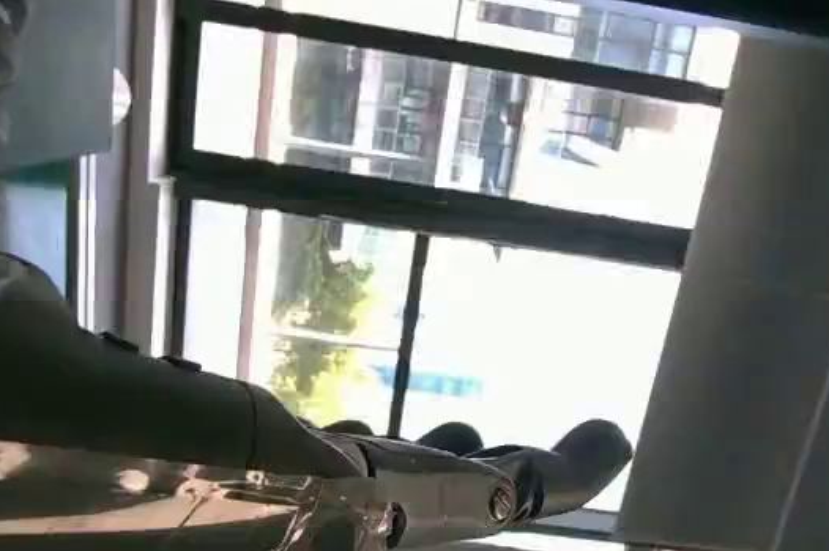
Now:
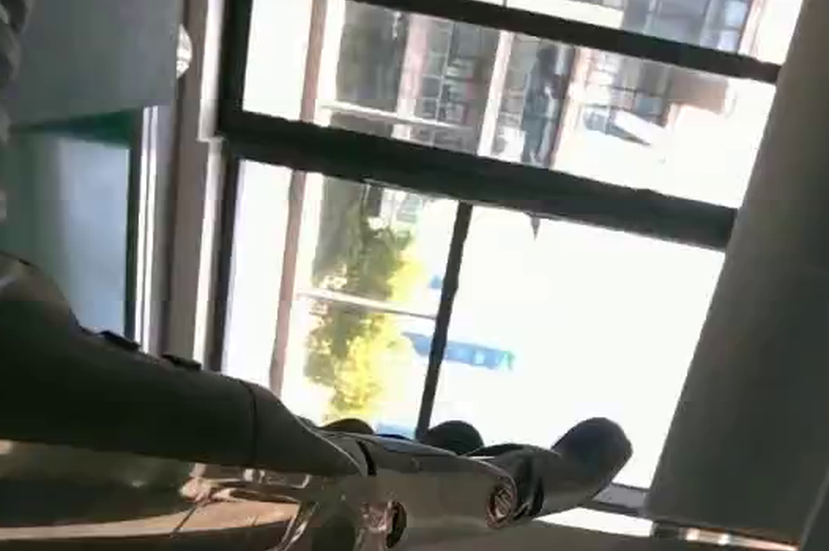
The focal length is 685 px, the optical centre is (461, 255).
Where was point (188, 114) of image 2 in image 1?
[137, 154]
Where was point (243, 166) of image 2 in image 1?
[195, 206]
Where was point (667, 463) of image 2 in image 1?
[638, 480]
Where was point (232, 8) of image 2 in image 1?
[180, 48]
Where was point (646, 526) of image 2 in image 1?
[619, 549]
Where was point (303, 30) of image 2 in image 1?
[255, 65]
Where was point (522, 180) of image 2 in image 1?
[481, 210]
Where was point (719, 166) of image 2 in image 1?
[671, 187]
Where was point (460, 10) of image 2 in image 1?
[412, 44]
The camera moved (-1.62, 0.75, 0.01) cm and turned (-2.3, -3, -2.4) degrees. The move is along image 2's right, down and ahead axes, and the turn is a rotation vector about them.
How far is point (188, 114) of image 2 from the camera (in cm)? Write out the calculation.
In image 1: (137, 154)
Lens distortion: small
Without the rotation = (137, 154) rotated by (2.3, 3, 2.4) degrees = (183, 116)
Parallax in x = 183 − 188 = -5 px, too small to triangulate
Depth ≈ 239.3 cm
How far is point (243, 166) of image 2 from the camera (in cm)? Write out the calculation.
In image 1: (195, 206)
Lens distortion: small
Without the rotation = (195, 206) rotated by (2.3, 3, 2.4) degrees = (237, 169)
Parallax in x = 237 − 243 = -6 px, too small to triangulate
Depth ≈ 276.1 cm
